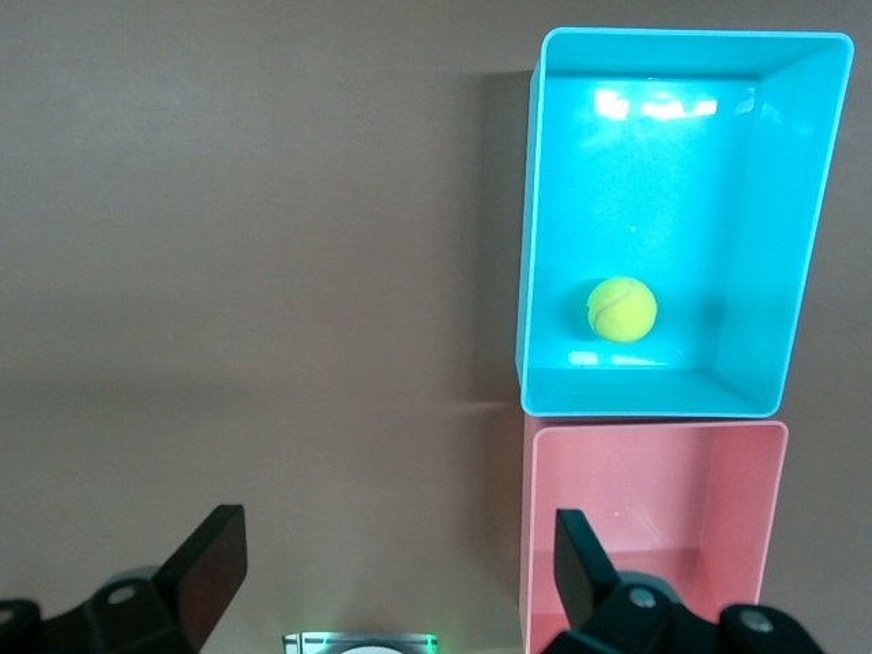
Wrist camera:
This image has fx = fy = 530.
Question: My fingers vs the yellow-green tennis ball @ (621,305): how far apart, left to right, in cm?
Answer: Close to 18.7 centimetres right.

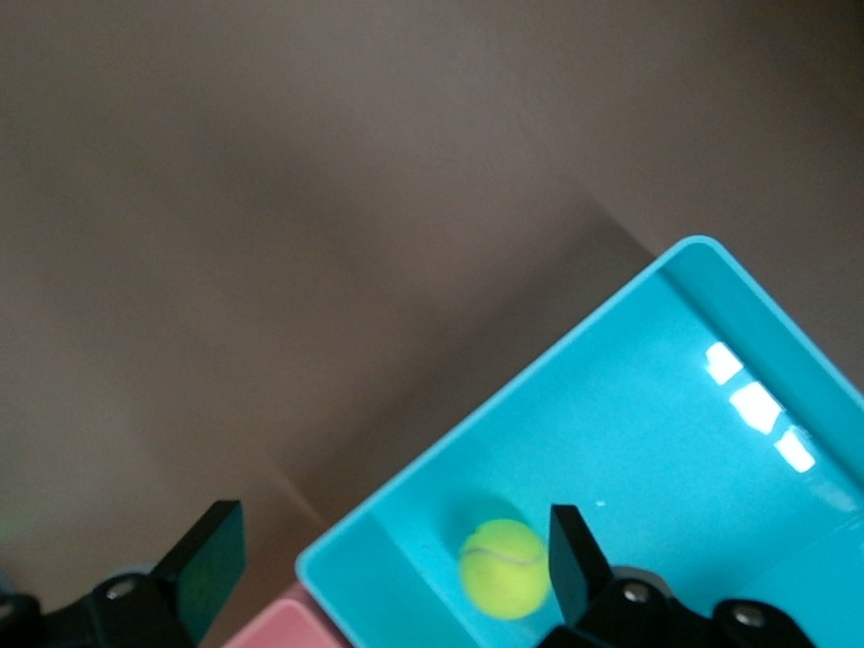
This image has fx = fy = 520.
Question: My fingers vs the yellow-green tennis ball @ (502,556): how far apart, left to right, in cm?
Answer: Close to 5.7 centimetres right.

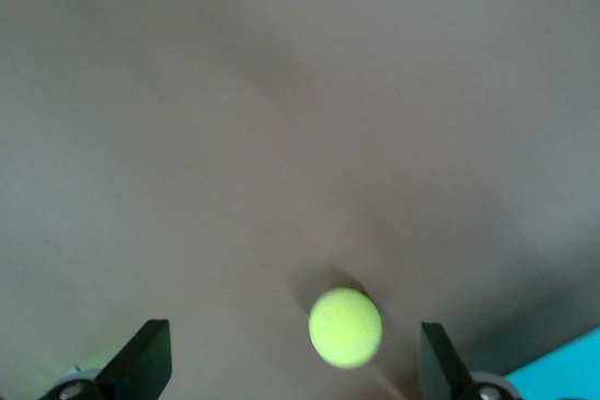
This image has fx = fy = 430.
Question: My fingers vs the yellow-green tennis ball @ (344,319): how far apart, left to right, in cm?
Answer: Close to 2.8 centimetres right.

